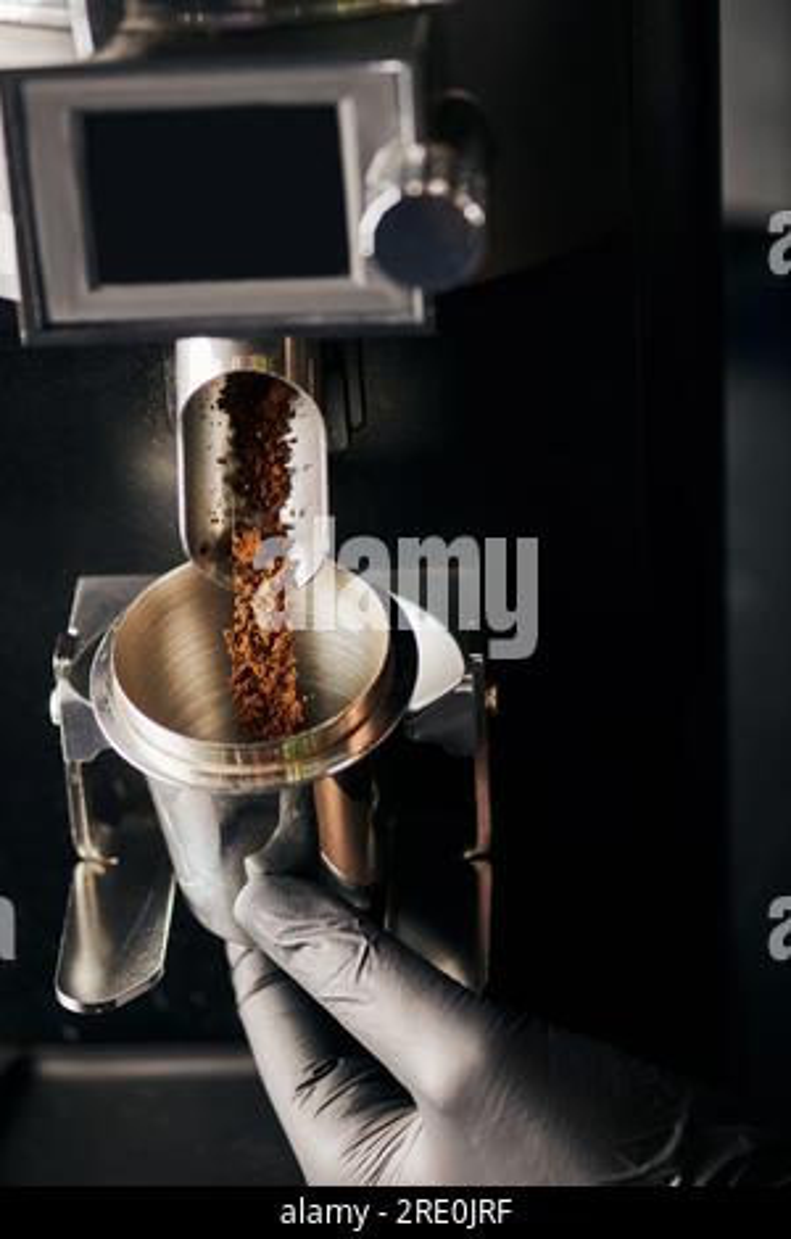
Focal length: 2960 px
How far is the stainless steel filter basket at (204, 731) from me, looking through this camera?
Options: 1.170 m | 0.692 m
0.692 m
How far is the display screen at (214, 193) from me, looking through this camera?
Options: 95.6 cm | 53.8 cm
53.8 cm
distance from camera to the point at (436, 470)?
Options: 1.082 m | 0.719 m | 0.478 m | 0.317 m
0.719 m
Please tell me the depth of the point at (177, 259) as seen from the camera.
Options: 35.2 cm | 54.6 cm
54.6 cm
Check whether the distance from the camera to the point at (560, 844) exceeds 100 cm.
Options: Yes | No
No
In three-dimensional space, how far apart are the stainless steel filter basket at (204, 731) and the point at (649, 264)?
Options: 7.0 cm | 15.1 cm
15.1 cm
